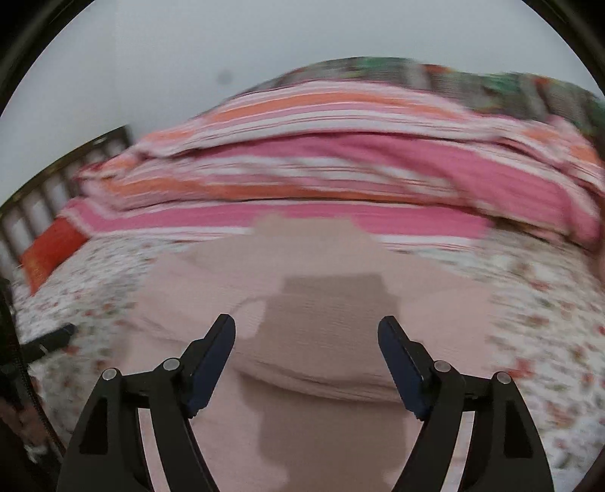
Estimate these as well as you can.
Pixel column 242, row 268 lies at roughly 0.29 meters from the camera.
The range from the camera to pixel column 291, row 84 is 0.36 meters.
From where the picture was taken, pixel column 339, row 395 is about 0.14 meters away.
Pixel column 157, row 322 appears at a camera distance of 0.23 meters.
The direct distance between pixel column 339, row 395 and pixel column 315, row 352 works out to 0.04 meters.
The distance between the lens and pixel column 315, row 352 is 0.18 meters.
From the lens, pixel column 365, row 170 is about 0.30 meters away.
